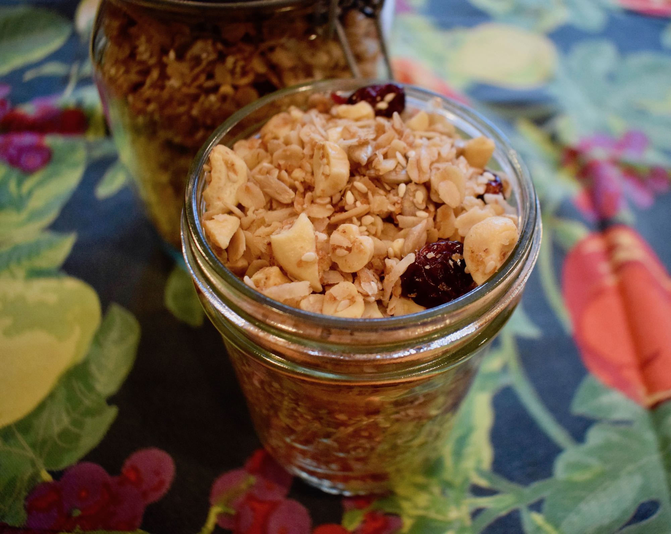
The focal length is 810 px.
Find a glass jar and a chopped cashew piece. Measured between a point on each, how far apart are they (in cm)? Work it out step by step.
Glass jar: pixel (356, 365), depth ≈ 17.1 cm
Chopped cashew piece: pixel (298, 251), depth ≈ 17.4 cm
Gap in the image plane ≈ 2.7 cm
Depth gap = 17.4 − 17.1 = 0.3 cm
Total distance = √(gap in the image plane² + depth gap²) = √(2.7² + 0.3²) = 2.7 cm
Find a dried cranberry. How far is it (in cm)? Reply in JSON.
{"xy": [436, 274], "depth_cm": 17.4}
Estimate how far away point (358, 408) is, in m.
0.18
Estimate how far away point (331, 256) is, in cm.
17.8
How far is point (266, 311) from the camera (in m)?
0.17
